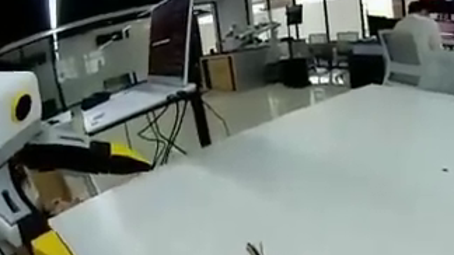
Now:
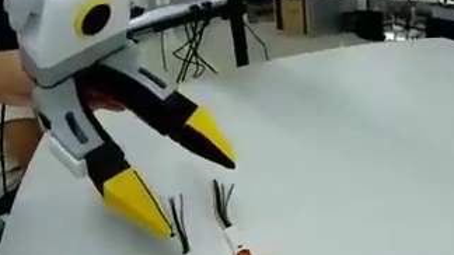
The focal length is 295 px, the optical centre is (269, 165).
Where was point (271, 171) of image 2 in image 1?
[282, 228]
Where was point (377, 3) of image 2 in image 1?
[299, 50]
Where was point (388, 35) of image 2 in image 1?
[313, 79]
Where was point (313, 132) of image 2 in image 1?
[299, 194]
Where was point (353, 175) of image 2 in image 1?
[340, 219]
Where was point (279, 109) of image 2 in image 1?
[265, 179]
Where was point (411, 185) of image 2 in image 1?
[379, 217]
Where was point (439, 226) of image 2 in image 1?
[404, 237]
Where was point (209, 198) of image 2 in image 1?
out of view
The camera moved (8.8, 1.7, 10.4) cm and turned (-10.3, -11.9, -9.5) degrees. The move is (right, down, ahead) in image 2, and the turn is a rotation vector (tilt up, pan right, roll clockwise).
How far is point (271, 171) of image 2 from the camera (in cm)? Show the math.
Match in image 1: (282, 228)
Lens distortion: small
With the camera's turn undone = (282, 228) rotated by (10.3, 11.9, 9.5) degrees = (337, 181)
Shift in x = 337 − 271 = 66 px
Pixels from centre = 337 − 269 = 68 px
Depth = (focal length × move right − pixels from centre × move ahead) ÷ shift = (295 × 8.8 − 68 × 10.4) ÷ 66 = (2596 − 707.2) ÷ 66 = 1888.8 ÷ 66 = 28.6 cm
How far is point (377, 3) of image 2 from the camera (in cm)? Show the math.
Match in image 1: (299, 50)
Lens distortion: too large to triangulate
Depth by eye ≈ 425.4 cm
